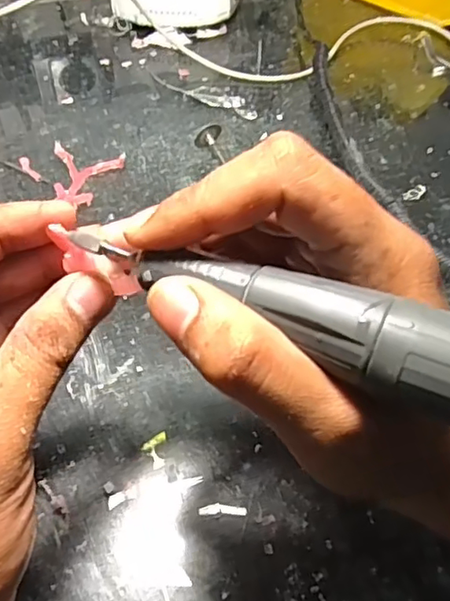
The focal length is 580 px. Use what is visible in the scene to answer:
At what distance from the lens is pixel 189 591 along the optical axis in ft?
0.762

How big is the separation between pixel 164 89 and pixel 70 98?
0.069 m

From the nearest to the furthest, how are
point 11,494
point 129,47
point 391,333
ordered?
point 391,333 < point 11,494 < point 129,47

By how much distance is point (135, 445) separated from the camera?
0.270m

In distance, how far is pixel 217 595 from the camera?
0.232 m

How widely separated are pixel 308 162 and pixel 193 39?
1.255 ft

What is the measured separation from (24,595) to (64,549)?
0.073ft

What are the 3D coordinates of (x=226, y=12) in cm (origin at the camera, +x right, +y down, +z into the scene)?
(0.2, -23.3, 48.9)

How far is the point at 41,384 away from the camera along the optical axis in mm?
172

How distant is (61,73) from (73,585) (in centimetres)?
36.9

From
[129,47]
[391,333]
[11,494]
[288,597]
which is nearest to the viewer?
[391,333]

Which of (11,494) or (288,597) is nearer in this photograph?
(11,494)

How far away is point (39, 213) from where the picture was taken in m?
0.186

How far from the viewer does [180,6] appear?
474 millimetres

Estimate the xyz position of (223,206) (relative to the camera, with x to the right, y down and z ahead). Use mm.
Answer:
(0, -24, 154)

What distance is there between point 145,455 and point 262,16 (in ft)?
1.366

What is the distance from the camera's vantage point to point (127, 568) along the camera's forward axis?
0.237 metres

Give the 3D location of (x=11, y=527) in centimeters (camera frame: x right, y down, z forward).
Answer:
(-6.1, 6.4, 16.1)

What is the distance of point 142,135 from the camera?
41.4 cm

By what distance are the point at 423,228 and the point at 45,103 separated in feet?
0.913

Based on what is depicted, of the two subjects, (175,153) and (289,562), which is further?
(175,153)

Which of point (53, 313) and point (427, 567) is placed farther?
point (427, 567)

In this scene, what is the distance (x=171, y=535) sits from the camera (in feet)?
0.809
